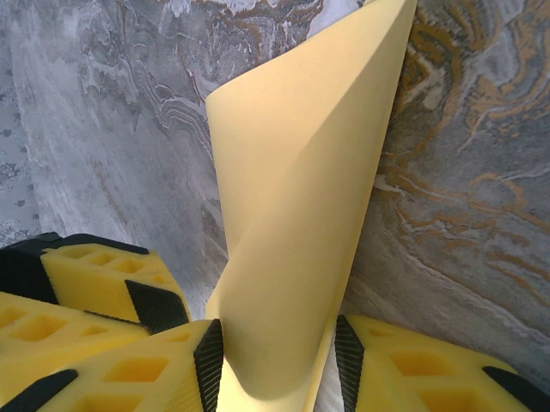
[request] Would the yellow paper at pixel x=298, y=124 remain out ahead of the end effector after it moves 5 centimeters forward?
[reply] Nope
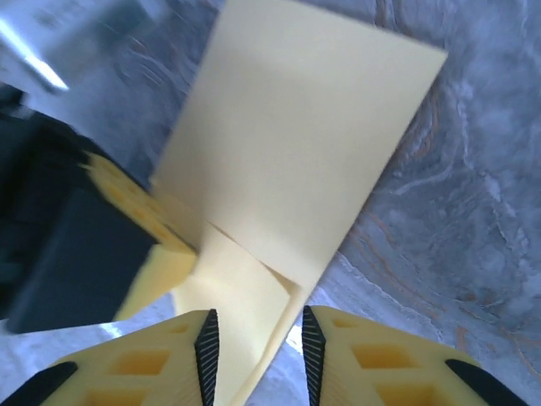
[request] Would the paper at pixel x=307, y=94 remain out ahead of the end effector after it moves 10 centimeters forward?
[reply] Nope
